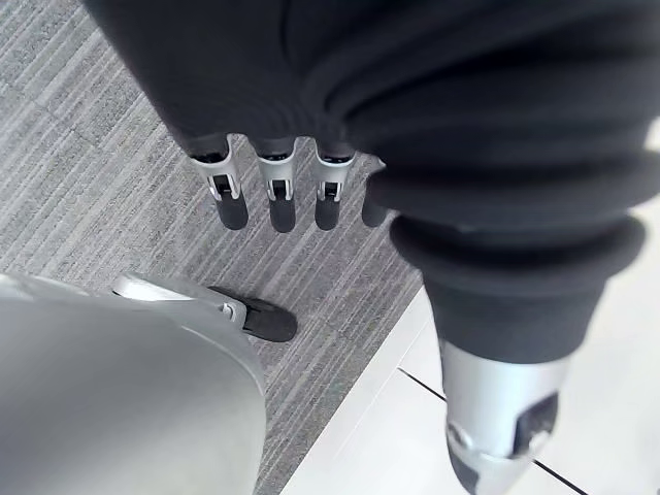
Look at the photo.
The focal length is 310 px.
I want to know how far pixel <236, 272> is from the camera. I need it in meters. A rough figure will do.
0.54 m
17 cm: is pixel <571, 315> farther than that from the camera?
Nope
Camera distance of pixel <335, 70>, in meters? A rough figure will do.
0.06 m
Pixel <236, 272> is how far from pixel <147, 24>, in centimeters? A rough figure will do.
51 cm
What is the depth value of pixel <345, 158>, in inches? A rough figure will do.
7 in
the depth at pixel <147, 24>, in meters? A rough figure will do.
0.06 m
